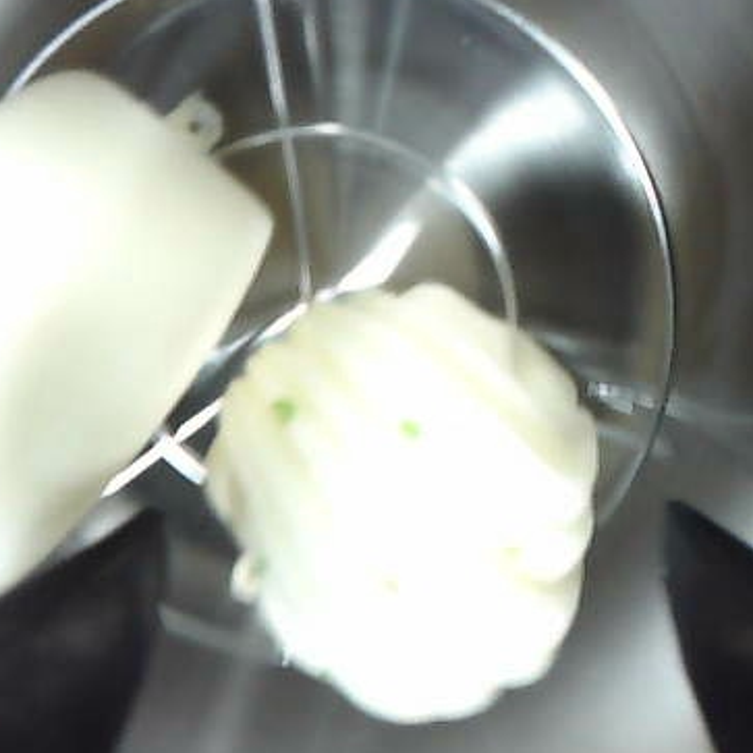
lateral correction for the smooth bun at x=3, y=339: left
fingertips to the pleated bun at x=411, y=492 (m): 0.013
